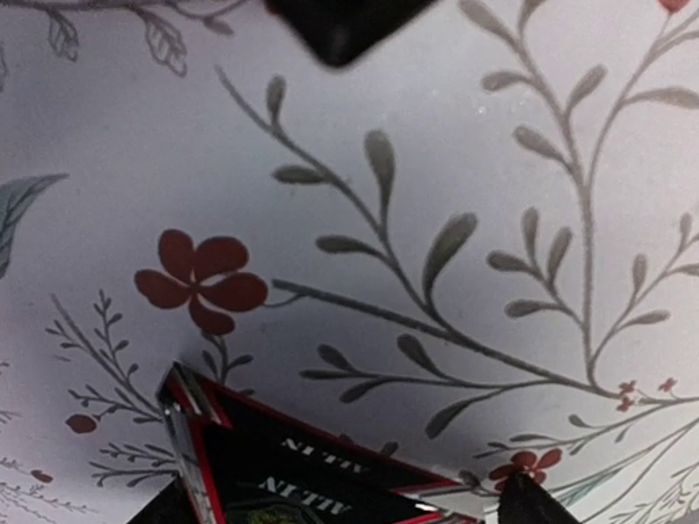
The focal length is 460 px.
<question>Which has the larger distance to the camera, point [455, 513] or point [579, 209]?</question>
<answer>point [455, 513]</answer>
<question>How far away does point [144, 178] sit from the point where this was shot? A rough figure will do. Spell it out.</question>
<answer>six centimetres</answer>
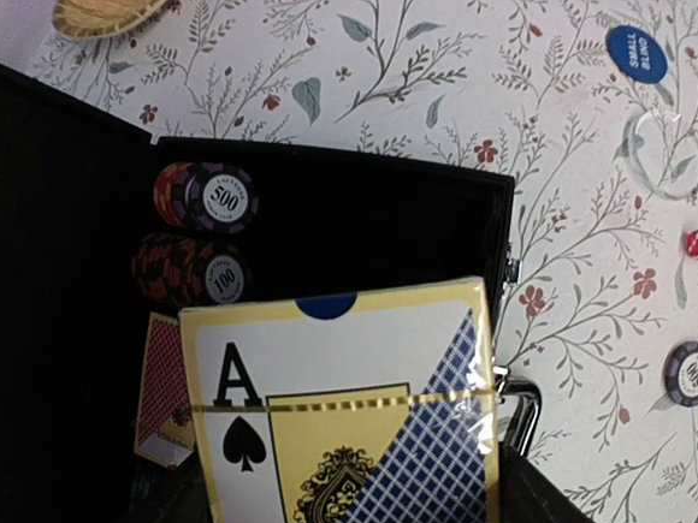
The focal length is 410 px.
<question>Which has the larger distance to the camera, point [228, 107] or point [536, 411]?</question>
<answer>point [228, 107]</answer>
<question>How far away does point [206, 434] sit from the point where this was shot? A rough figure will do. Spell it out.</question>
<answer>eight centimetres</answer>
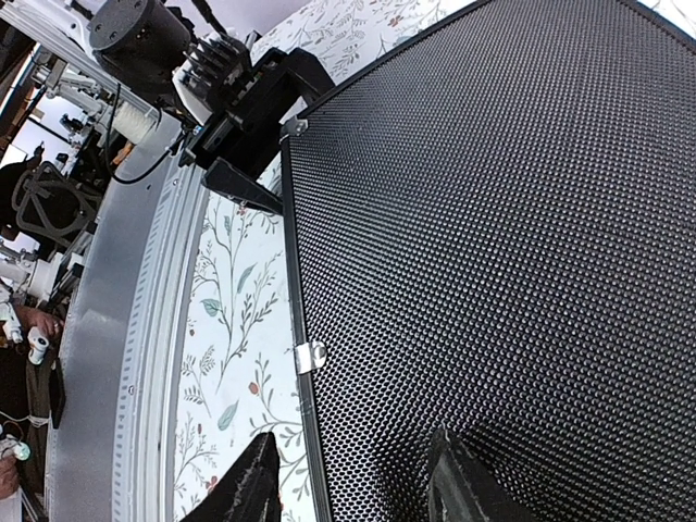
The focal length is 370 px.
<question>Which has the larger distance to the camera, point [97, 222] or point [521, 473]?</question>
<answer>point [97, 222]</answer>
<question>How far away does point [286, 225] sit from the point where this was shot? A rough figure will do. Spell it out.</question>
<answer>eighteen centimetres</answer>
